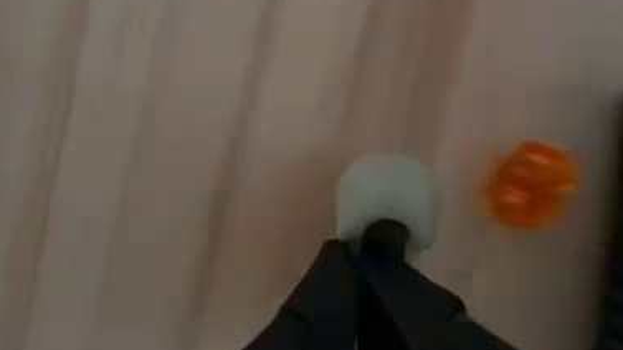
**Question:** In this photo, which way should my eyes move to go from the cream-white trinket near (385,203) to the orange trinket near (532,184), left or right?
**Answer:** right

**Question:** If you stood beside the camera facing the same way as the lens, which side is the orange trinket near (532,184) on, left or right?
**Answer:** right

